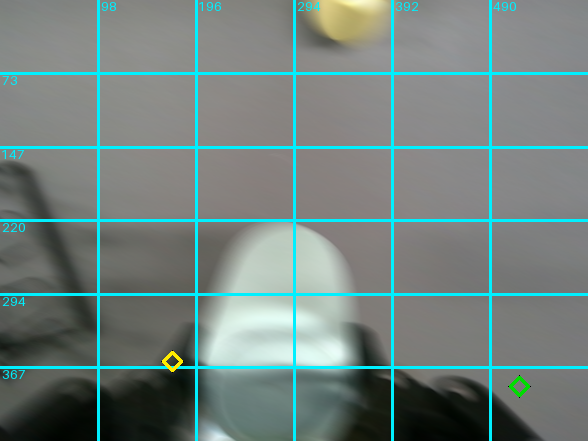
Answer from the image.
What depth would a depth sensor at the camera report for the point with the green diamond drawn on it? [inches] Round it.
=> 18
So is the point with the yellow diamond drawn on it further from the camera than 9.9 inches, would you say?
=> No.
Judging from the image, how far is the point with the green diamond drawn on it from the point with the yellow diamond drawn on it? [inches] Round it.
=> 20
